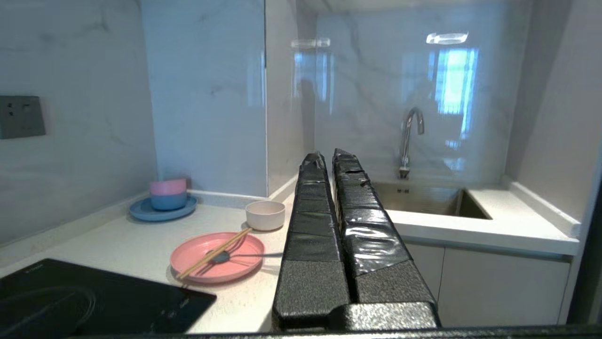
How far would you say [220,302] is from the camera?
1.760ft

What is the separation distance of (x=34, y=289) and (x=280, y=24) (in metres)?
0.88

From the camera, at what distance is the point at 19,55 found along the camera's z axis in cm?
63.8

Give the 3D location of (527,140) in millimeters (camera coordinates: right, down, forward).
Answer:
(865, -130, 1131)

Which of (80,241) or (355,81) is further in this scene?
(355,81)

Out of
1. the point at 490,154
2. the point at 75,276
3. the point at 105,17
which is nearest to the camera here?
the point at 75,276

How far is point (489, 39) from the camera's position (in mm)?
1203

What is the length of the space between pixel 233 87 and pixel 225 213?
15.26 inches

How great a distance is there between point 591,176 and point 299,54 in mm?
946

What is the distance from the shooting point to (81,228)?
31.72 inches

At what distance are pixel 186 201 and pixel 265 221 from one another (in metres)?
0.35

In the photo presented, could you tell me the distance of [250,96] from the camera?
0.90 m

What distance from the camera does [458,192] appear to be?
1.29 meters

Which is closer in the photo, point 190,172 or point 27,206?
point 27,206

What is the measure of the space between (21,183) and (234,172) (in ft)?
1.71

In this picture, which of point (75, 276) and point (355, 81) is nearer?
point (75, 276)

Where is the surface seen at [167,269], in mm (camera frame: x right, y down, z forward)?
(-275, 197, 636)

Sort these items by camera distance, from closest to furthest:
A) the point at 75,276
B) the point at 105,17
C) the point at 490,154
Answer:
1. the point at 75,276
2. the point at 105,17
3. the point at 490,154

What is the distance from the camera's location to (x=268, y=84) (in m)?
0.89

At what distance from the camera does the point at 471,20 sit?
1202 millimetres

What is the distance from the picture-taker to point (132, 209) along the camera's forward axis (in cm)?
92.5

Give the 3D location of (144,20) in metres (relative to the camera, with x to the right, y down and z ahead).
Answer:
(-0.482, -0.484, 0.941)

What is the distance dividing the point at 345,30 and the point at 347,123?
416mm
